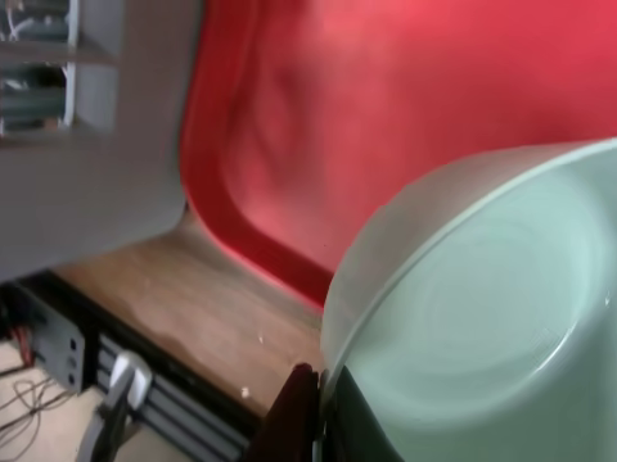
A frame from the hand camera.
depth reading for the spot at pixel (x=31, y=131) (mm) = 152
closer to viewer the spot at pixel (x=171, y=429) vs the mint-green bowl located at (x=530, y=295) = mint-green bowl located at (x=530, y=295)
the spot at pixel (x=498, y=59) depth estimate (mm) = 148
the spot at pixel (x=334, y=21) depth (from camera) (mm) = 170
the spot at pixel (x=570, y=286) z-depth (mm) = 128
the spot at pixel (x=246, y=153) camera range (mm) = 209
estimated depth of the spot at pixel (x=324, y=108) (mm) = 183
